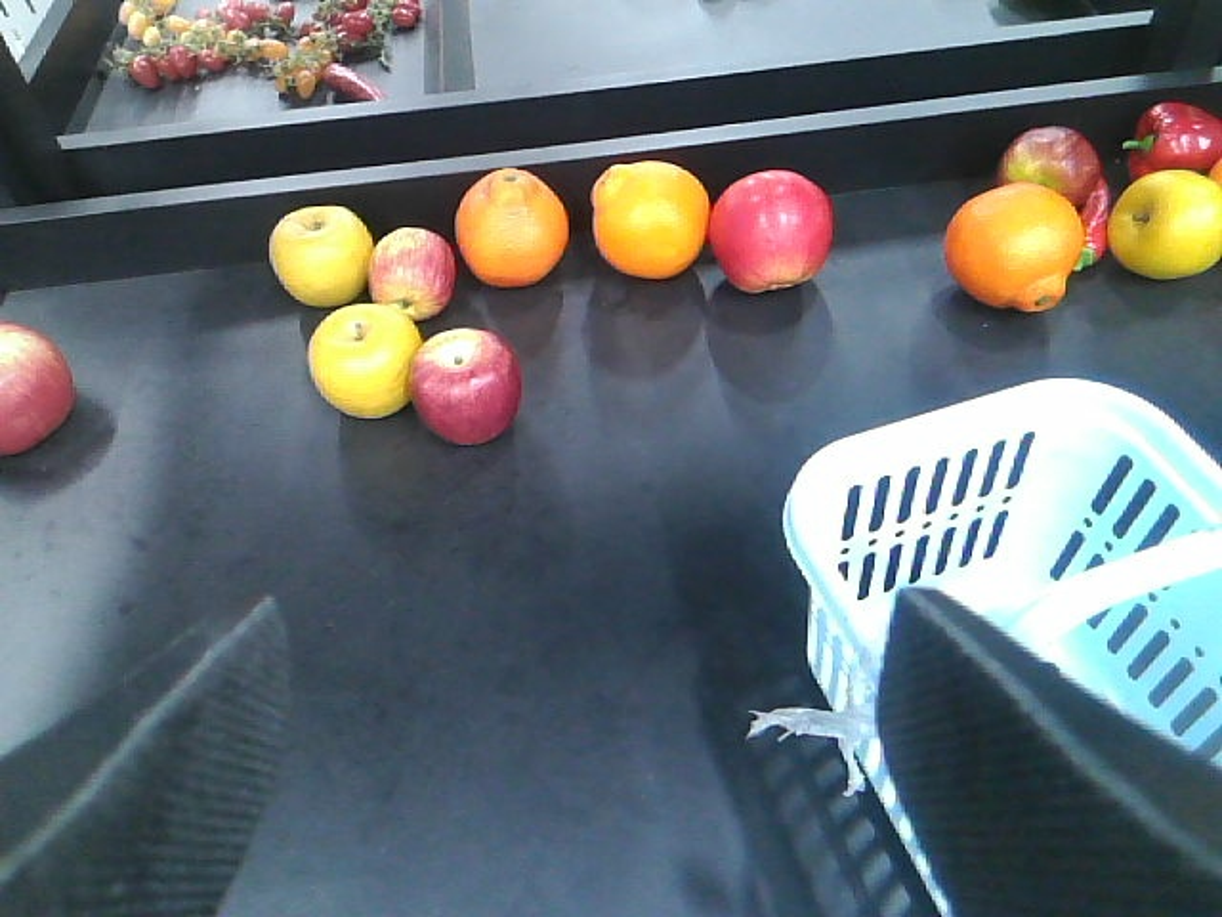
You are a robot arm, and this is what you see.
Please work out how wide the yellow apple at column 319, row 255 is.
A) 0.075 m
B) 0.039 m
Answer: A)
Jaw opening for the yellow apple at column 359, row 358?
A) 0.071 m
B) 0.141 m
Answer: A)
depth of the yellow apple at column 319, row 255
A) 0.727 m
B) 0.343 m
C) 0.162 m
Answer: A)
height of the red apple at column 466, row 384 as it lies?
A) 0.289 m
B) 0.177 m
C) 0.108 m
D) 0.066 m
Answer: D)
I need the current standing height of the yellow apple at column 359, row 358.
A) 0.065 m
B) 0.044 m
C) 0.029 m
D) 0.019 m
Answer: A)
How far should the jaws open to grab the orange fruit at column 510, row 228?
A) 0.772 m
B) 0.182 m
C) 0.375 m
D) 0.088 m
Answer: D)
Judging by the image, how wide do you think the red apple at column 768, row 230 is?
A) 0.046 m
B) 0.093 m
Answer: B)
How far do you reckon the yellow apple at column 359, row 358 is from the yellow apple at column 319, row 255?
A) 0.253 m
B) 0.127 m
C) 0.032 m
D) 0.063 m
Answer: B)
